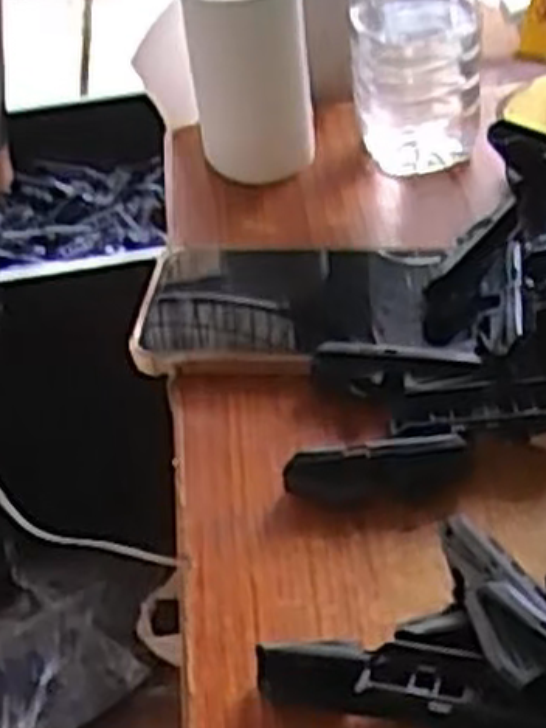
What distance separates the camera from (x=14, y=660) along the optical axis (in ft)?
3.505

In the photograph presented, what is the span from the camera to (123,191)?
1.328 m

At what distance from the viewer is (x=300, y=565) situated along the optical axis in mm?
432

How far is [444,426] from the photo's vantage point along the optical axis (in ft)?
1.481

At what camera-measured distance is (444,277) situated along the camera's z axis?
50.4 centimetres

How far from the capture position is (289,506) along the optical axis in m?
0.448

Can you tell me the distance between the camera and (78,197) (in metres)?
1.299

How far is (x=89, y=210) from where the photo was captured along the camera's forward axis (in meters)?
1.293

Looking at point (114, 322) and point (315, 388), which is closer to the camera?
point (315, 388)

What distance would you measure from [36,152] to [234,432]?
93.6 centimetres

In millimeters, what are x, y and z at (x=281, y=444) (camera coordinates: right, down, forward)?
(4, 33, 477)

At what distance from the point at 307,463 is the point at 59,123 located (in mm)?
958

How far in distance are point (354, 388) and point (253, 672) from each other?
0.131 m

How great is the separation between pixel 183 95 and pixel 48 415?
1.419 ft

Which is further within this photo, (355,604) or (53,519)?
(53,519)

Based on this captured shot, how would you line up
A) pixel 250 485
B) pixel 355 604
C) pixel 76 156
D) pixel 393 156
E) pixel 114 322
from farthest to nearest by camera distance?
pixel 76 156 > pixel 114 322 > pixel 393 156 > pixel 250 485 > pixel 355 604

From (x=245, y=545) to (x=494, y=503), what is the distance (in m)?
0.098

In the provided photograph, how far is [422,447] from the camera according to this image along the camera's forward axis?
1.461 feet

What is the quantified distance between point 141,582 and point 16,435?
203 millimetres

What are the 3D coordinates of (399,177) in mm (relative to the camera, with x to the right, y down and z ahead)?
(69, -101, 619)

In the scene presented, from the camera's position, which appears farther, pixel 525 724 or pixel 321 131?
pixel 321 131

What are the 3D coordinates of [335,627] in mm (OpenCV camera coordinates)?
(23, 94, 411)

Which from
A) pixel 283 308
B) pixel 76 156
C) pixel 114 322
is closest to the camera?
pixel 283 308
